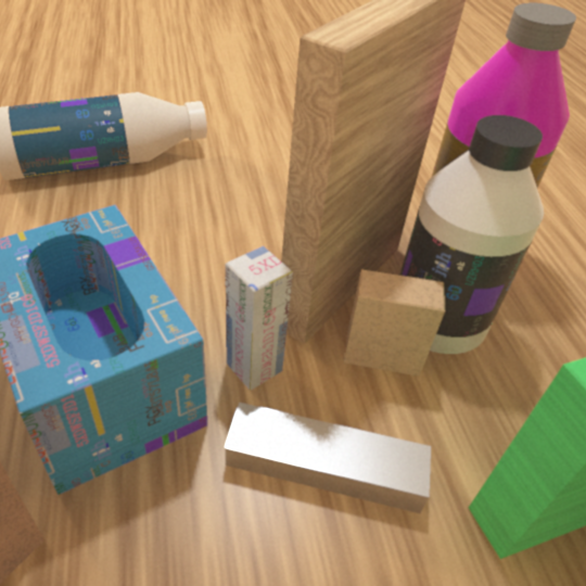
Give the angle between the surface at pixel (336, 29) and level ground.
0 deg

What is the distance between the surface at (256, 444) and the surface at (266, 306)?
0.07m

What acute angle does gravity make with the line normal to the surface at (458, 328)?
90 deg

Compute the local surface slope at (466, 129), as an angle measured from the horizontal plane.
90 deg

